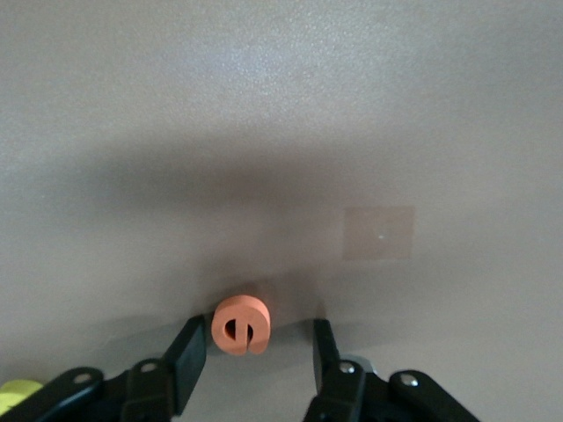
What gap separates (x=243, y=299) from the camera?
5.84 inches

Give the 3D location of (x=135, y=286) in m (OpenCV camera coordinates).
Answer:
(-0.065, 0.032, 0.148)

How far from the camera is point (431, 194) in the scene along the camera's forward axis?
142mm

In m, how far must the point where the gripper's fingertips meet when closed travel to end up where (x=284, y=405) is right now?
0.04

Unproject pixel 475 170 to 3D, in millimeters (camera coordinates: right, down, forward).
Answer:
(79, -17, 140)

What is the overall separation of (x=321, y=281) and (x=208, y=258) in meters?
0.05

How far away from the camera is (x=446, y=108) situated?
0.437 ft

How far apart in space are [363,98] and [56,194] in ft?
0.42

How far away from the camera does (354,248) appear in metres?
0.15

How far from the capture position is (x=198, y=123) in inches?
5.18

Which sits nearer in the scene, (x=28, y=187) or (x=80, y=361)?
(x=28, y=187)

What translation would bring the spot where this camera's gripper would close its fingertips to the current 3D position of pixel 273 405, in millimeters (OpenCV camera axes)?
(6, 36, 3)

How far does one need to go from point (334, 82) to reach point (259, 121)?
32 mm

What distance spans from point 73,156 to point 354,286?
5.05 inches

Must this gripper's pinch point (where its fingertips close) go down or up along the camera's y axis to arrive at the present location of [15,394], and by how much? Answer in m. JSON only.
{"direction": "down", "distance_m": 0.022}

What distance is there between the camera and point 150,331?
15.4 cm

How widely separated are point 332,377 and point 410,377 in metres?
0.02

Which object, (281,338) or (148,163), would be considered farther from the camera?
(281,338)

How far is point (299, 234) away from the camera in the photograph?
145 millimetres

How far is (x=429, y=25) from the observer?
12.6 centimetres

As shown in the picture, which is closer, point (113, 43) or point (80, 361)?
point (113, 43)

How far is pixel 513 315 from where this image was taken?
0.16 metres

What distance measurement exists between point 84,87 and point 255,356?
0.13m

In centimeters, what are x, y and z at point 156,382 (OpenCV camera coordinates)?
(-4.0, 5.4, 10.7)

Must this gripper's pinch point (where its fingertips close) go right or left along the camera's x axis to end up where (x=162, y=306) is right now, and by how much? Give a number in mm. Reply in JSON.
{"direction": "left", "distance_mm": 43}
